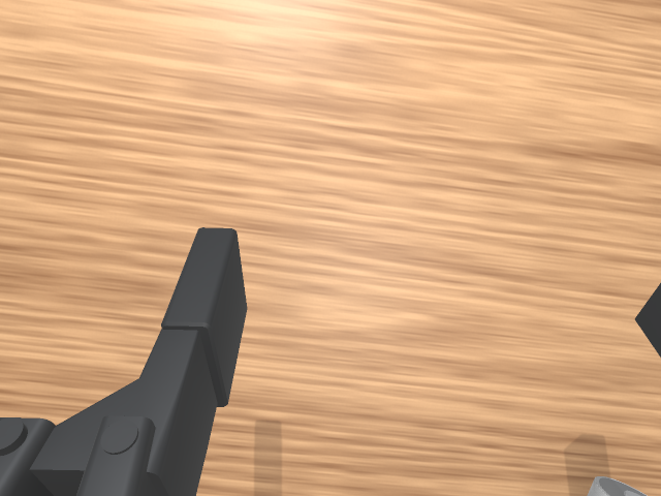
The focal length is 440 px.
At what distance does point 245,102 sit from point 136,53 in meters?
0.04

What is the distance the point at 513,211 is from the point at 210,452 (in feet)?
0.53

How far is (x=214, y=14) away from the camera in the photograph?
16.5cm

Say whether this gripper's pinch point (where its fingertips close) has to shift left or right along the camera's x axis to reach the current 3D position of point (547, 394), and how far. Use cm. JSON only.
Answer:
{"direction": "right", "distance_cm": 6.4}

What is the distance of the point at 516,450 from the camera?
0.625ft

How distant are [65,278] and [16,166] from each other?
0.150ft

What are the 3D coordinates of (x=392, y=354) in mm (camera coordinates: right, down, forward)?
(26, 45, 183)

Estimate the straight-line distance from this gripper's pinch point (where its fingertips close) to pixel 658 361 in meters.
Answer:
0.15

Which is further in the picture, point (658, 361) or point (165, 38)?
point (658, 361)

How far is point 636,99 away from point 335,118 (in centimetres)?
12.3

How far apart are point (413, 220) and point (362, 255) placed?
0.083 feet

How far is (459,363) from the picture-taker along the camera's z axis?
185 mm

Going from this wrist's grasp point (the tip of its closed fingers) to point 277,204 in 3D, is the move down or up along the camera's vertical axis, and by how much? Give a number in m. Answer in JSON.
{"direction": "up", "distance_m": 0.025}

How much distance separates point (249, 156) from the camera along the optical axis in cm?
17.1

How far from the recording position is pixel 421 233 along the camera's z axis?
0.18 m

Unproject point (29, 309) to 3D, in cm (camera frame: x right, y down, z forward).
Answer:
(-11.8, 2.4, 17.3)

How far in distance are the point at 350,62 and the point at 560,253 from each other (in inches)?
4.56

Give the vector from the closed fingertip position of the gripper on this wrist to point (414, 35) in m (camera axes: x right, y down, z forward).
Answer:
(0.004, -0.090, 0.065)

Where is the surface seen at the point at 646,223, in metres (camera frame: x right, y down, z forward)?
(0.132, -0.010, 0.183)

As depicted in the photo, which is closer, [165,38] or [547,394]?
[165,38]

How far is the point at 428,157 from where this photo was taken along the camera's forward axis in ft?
0.57

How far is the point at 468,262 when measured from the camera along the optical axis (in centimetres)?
18.1

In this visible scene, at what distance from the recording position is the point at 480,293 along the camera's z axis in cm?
18.2

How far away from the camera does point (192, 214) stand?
0.17m
